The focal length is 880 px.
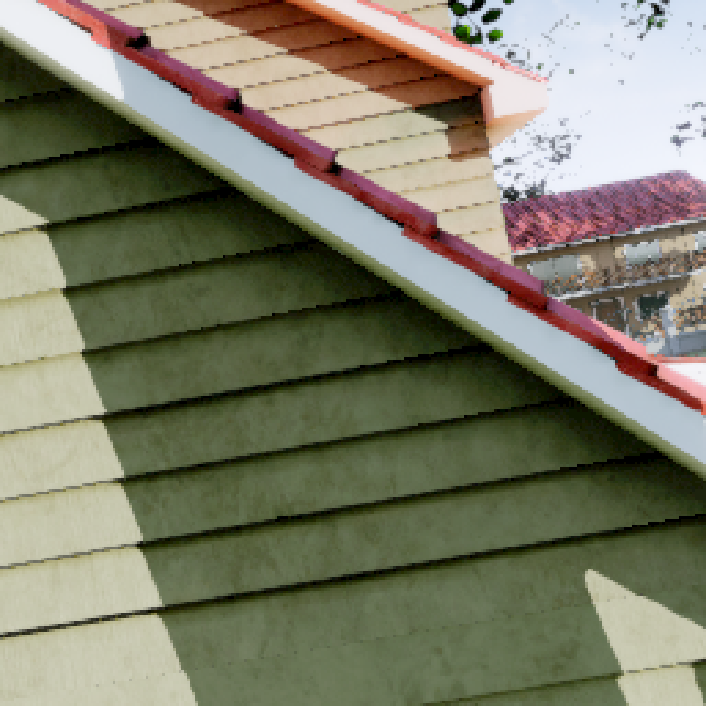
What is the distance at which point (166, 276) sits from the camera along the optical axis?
326cm

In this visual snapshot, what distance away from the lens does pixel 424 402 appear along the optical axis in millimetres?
3395

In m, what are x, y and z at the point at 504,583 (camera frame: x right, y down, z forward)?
(0.52, 0.84, 3.45)

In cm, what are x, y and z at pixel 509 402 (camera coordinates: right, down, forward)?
(54, 17, 344)

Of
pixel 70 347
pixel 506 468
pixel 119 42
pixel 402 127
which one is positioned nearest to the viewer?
pixel 119 42

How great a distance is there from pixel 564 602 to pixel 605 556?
0.75ft

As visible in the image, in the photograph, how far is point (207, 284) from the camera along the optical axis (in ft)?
10.8

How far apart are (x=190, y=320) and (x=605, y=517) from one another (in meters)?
1.68

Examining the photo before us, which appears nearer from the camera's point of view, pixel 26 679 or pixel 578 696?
pixel 26 679

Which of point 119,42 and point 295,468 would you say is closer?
point 119,42

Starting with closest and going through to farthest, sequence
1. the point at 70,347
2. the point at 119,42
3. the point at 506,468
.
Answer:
1. the point at 119,42
2. the point at 70,347
3. the point at 506,468

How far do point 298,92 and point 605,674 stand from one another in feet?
20.2

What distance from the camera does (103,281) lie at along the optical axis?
323cm

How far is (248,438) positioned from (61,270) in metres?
0.95

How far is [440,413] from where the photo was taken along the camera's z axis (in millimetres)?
3401

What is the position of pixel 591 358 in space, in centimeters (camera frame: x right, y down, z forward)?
(76, 1, 317)

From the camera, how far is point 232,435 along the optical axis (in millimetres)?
3295

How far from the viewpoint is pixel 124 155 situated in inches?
127

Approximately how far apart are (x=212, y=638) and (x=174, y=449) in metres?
0.72

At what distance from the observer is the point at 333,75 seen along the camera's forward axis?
27.3ft

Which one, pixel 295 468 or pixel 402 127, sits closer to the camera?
pixel 295 468

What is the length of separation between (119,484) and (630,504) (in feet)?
6.17

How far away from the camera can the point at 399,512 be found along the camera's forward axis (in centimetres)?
340
